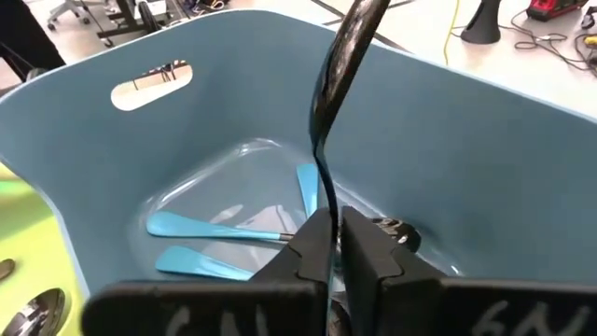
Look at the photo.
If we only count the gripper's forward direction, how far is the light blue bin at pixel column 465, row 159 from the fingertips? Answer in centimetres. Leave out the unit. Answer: 5.6
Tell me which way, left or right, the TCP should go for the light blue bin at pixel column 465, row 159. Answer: right
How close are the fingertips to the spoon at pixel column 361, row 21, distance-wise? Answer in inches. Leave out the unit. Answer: 2.6
